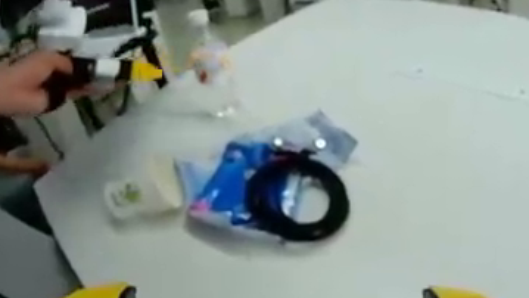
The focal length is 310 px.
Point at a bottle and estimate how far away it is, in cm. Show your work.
Location: (208, 55)
Opposite edges: (191, 66), (229, 59)
Span in the image = sqrt((229 - 191)^2 + (66 - 59)^2) = 39 px
Physical span: about 6.1 cm
Depth = focal length * physical span / span in the image = 310 * 6.1 / 39 = 48.5 cm
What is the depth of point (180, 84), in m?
0.687
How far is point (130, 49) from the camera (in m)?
0.573
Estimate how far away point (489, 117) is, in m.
0.379
